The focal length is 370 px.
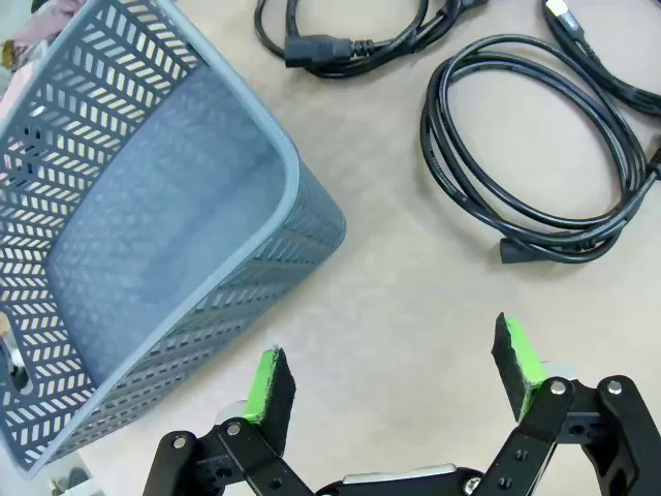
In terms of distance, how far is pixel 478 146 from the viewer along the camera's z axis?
8.94 inches

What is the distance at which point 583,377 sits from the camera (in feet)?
0.656

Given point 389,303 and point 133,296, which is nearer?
point 389,303

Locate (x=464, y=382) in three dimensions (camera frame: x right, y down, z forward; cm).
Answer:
(8.5, 8.3, 22.1)

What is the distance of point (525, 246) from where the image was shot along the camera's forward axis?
0.196m

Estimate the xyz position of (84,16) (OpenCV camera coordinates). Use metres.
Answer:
(-0.167, -0.160, 0.175)

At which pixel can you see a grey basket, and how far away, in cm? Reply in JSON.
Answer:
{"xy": [287, 166], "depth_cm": 12.2}

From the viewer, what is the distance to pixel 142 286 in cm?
28.5

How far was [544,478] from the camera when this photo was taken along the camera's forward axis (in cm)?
19.9

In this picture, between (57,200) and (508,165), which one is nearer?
(508,165)

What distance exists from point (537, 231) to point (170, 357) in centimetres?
20.9

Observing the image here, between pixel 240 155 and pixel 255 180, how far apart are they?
25 millimetres

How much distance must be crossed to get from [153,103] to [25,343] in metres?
0.248

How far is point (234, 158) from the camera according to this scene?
0.268 m

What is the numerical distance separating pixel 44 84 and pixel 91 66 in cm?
3.9

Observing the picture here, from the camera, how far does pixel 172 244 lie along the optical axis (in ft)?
0.914

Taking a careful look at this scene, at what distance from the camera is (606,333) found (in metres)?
0.197

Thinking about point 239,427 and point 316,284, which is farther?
point 316,284
